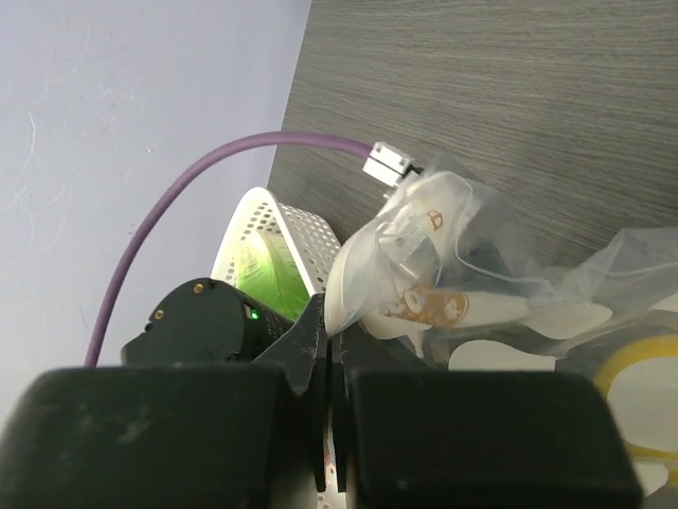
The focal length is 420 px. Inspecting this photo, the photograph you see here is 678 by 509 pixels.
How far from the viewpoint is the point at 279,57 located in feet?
2.040

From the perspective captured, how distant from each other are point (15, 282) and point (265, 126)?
0.428m

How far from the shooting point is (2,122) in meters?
0.499

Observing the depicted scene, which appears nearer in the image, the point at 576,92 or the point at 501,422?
the point at 501,422

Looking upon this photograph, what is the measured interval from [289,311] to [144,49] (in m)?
0.403

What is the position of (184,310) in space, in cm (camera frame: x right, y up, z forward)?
(-6.3, -2.3, 16.7)

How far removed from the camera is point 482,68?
1.054ft

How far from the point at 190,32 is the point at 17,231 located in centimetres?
35.7

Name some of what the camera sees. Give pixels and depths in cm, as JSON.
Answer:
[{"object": "leafy green vegetable", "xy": [260, 276], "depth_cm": 44.1}]

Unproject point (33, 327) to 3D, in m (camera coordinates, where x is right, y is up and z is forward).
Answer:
(-0.468, -0.111, 0.625)

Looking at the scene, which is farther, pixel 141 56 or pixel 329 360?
pixel 141 56

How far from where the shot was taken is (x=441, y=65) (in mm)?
356

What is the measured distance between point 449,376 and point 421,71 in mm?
390

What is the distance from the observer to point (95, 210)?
595mm

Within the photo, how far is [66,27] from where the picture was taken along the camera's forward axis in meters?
0.488

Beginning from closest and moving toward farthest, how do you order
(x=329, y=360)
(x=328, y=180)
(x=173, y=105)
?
(x=329, y=360), (x=328, y=180), (x=173, y=105)

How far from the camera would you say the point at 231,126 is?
0.634m

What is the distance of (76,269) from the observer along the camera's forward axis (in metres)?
0.618
